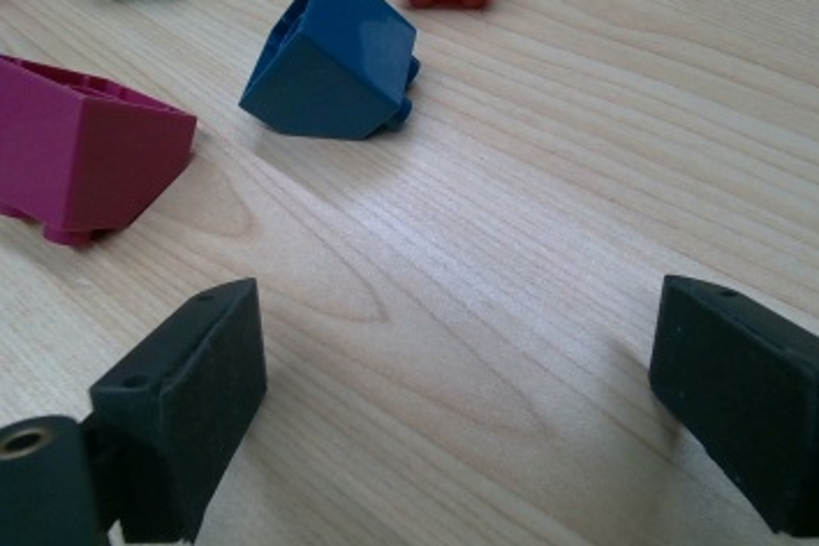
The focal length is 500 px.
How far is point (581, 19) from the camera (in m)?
0.16
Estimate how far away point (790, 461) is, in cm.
6.0
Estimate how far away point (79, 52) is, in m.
0.15
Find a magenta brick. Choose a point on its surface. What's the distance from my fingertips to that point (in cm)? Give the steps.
Where the fingertips would meet: at (453, 298), depth ≈ 11.2 cm
Magenta brick: at (72, 139), depth ≈ 10.2 cm
Forward = object depth - fingertip depth = 10.2 - 11.2 = -1.0 cm
Right of the fingertips ≈ -7.8 cm
Down from the fingertips ≈ -3.3 cm
Distance = √(forward² + right² + down²) = √((-1.0)² + (-7.8)² + (-3.3)²) = 8.5 cm
